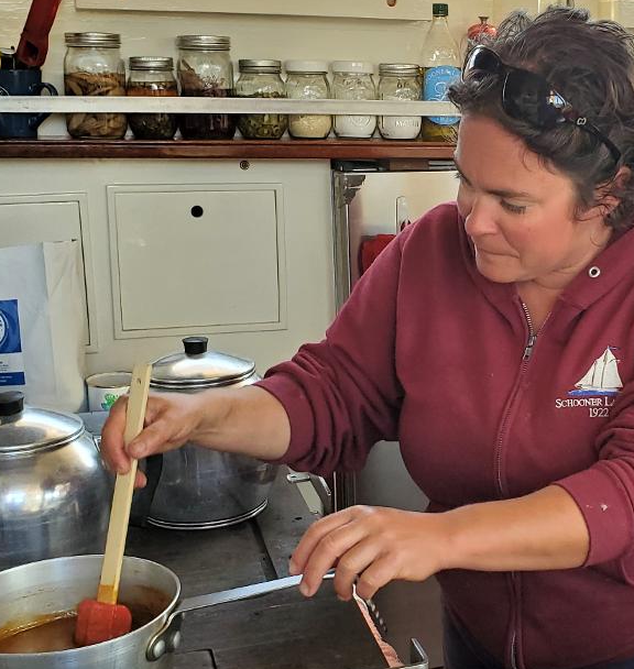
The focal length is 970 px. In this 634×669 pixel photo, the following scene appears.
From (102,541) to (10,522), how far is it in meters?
0.13

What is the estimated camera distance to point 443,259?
1.25 m

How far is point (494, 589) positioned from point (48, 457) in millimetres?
566

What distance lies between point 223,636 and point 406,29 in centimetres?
184

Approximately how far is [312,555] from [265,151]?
1.57 metres

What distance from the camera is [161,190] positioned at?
225cm

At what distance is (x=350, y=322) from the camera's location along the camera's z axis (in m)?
1.33

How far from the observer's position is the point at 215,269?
2.32 meters

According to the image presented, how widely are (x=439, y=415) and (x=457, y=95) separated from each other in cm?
38

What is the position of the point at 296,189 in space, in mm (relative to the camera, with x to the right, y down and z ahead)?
(-49, -342, 2327)

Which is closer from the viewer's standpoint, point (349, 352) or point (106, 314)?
point (349, 352)

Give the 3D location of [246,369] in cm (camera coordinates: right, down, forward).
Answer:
(-10, 5, 138)

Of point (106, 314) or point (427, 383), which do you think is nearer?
point (427, 383)

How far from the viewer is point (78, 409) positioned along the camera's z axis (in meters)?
2.01

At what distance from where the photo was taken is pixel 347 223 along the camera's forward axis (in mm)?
2290

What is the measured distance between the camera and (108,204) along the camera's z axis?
7.30ft

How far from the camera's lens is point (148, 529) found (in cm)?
139

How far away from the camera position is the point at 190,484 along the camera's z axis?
1345 millimetres

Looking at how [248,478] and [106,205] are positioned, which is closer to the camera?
[248,478]

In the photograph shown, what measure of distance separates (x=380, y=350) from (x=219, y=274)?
1076 mm

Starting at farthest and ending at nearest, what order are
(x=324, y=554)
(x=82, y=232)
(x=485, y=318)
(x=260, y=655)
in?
(x=82, y=232), (x=485, y=318), (x=260, y=655), (x=324, y=554)

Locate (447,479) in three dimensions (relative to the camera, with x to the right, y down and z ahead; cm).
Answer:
(16, 18, 122)

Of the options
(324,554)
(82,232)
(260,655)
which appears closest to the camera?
(324,554)
